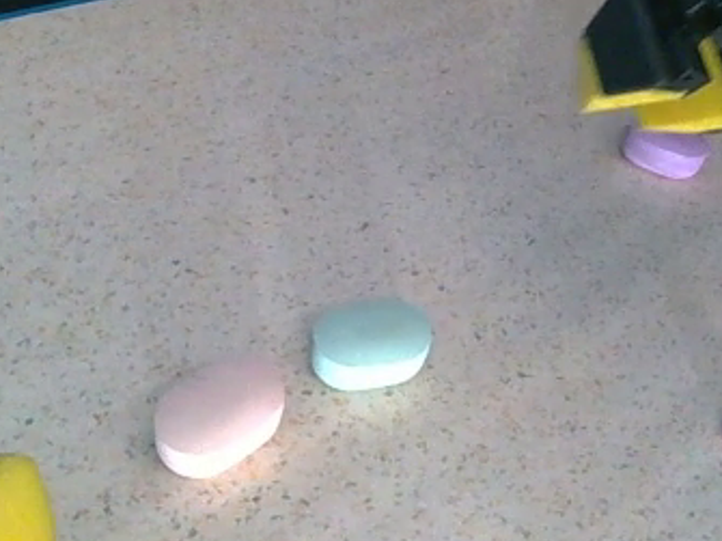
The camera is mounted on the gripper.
The pale teal-white charging case: how wide in cm? Format: JSON

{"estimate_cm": 5.6}

